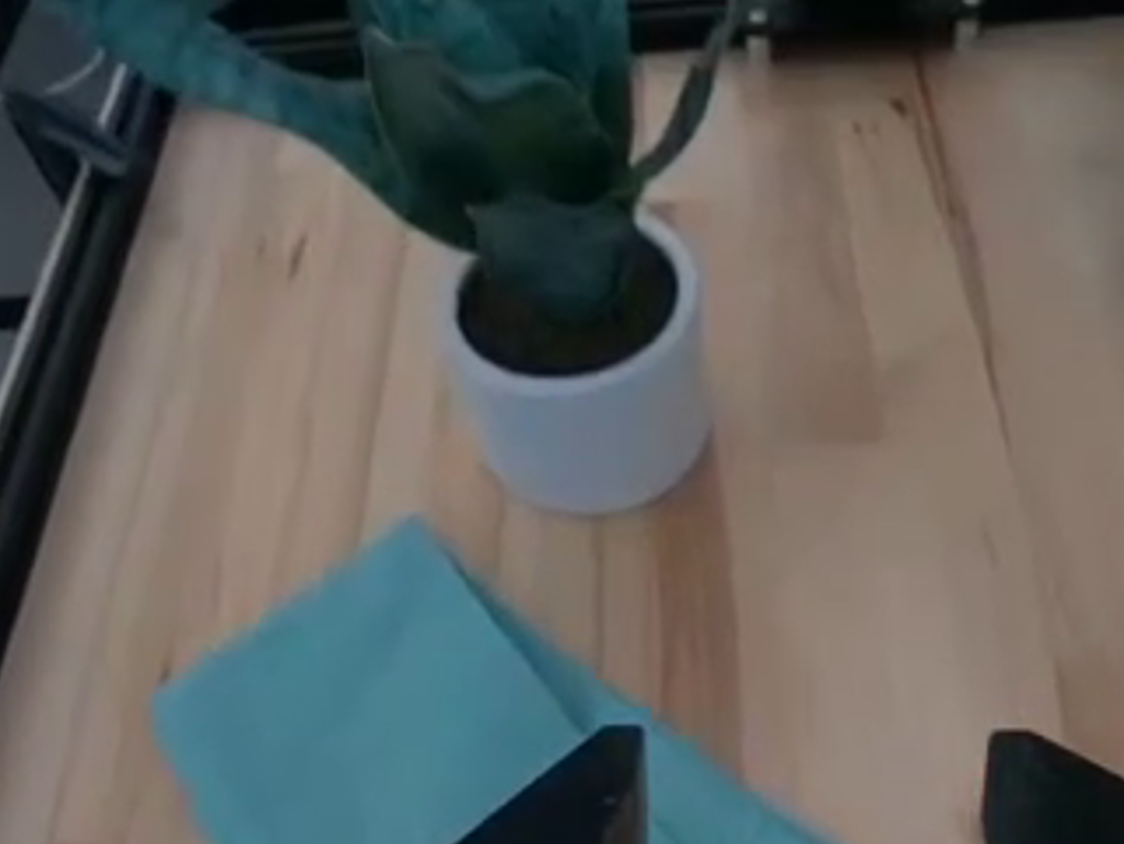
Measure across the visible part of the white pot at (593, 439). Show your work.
Actual size: about 8.3 cm
Opposite edges: (471, 407), (697, 344)
Size in the image = sqrt((697 - 471)^2 + (407 - 344)^2) = 235 px
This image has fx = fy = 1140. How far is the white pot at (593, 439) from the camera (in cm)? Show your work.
Distance from the camera = focal length * actual size / size in the image = 1140 * 8.3 / 235 = 40.3 cm
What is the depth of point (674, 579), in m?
0.426
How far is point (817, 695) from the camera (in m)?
0.397
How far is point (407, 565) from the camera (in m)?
0.419
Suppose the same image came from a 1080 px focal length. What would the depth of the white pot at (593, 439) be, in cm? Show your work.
Distance from the camera = focal length * actual size / size in the image = 1080 * 8.3 / 235 = 38.1 cm
